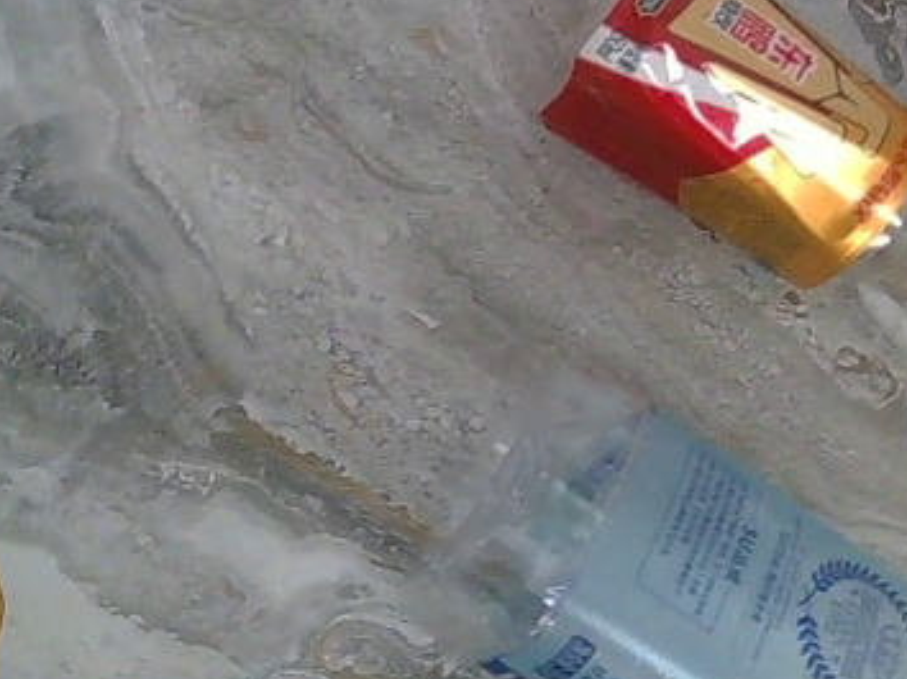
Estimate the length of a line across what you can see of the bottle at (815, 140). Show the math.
Real span ≈ 5.4 cm
Endpoints: (735, 242), (865, 77)
Span in pixels = √((865 - 735)² + (242 - 77)²) = 210 px
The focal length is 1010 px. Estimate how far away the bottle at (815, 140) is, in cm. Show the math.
Depth = focal length · real span / span in pixels = 1010 · 5.4 / 210 = 26.0 cm
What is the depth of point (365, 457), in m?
0.235
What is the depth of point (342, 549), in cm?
22.4
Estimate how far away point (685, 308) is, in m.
0.282
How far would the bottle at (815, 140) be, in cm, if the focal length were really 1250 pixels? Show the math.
Depth = focal length · real span / span in pixels = 1250 · 5.4 / 210 = 32.1 cm
